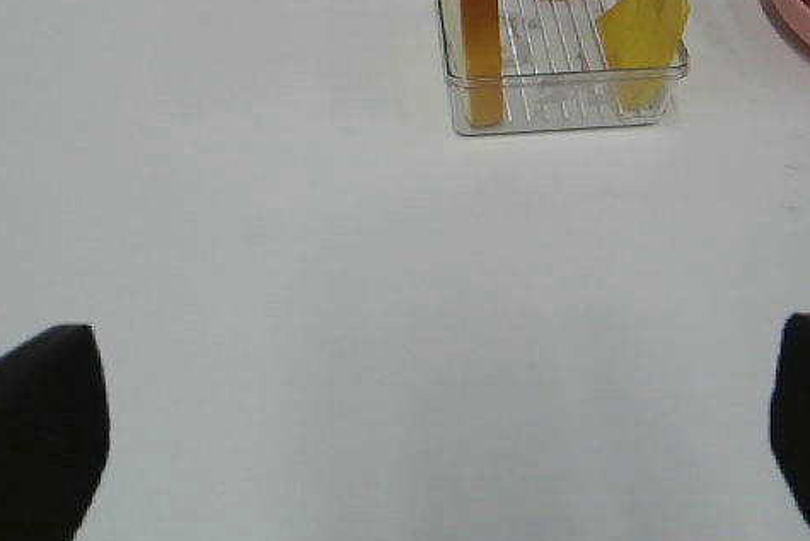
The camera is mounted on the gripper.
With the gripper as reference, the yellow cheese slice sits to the right.
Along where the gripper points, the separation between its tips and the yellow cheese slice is 39 cm.
